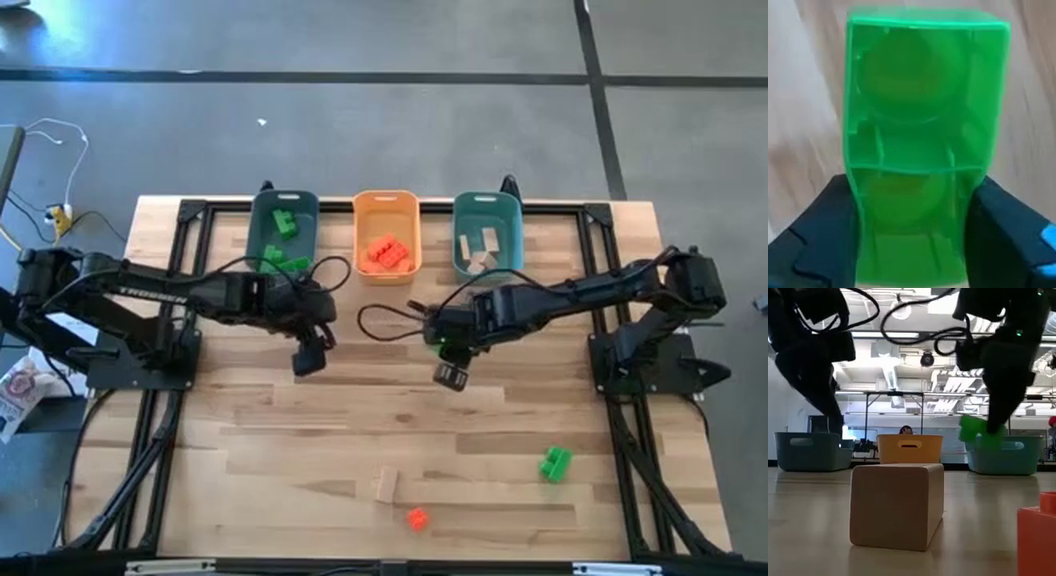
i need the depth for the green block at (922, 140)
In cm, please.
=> 8.9 centimeters.
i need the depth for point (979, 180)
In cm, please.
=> 9.3 centimeters.
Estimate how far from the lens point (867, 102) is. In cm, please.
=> 8.7 centimeters.
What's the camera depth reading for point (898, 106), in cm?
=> 8.7 centimeters.
